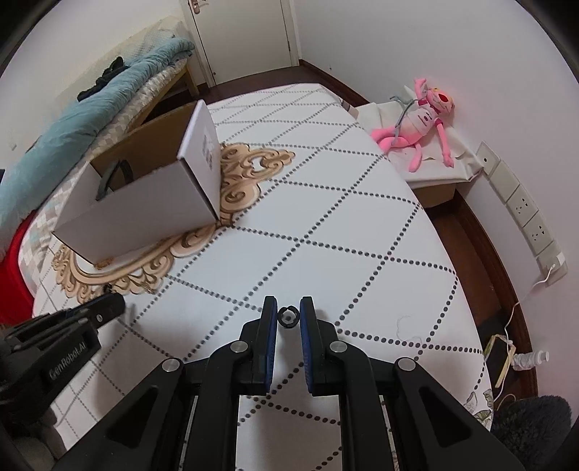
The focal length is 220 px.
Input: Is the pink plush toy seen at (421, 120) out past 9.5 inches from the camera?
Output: yep
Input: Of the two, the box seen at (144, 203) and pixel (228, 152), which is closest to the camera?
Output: the box seen at (144, 203)
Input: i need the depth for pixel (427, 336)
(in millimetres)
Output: roughly 114 millimetres
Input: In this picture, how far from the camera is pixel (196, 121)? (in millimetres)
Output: roughly 155 millimetres
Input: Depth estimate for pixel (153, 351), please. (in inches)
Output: roughly 5.2 inches
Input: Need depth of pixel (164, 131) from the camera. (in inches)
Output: roughly 7.8 inches
